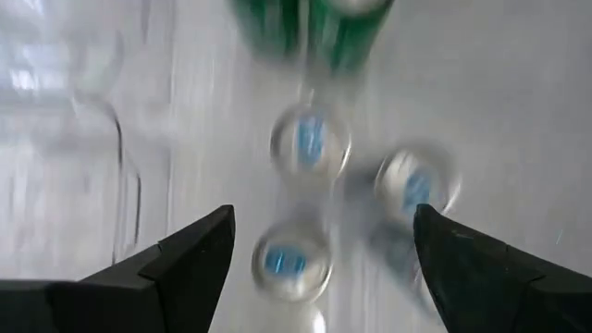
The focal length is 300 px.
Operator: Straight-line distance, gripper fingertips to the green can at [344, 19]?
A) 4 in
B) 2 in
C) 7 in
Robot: C
